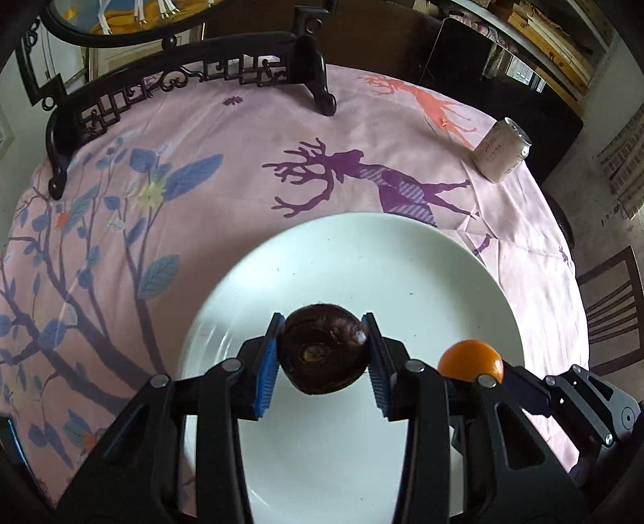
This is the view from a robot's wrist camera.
Guess how far the white plate near (403,262) is from the lens. -> 18.0 cm.
Can you tell if the round fruit near (324,349) is more than 20 cm away from the camera? (yes/no) -> No.
How far away from the viewer does the spot at pixel (456,152) sit? -> 29.6 cm.
Give me the direct distance from the round fruit near (324,349) to the white plate near (403,262). -> 11.1 cm.
Depth to the spot at pixel (301,176), please. -> 21.5 cm.
How much more depth does the spot at pixel (411,177) have than the spot at pixel (184,217)? -> 6.7 cm.
